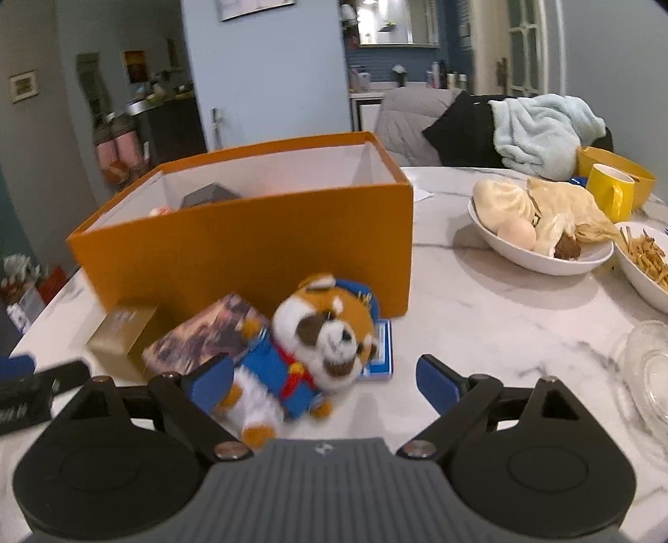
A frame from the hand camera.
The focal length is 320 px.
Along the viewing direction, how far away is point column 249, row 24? Approximately 54in
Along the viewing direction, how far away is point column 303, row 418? Approximately 8in
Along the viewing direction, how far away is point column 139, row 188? Approximately 13in
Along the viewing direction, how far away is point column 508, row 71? Approximately 54in
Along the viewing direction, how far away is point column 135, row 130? Approximately 89in
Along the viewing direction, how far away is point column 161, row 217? Approximately 8in
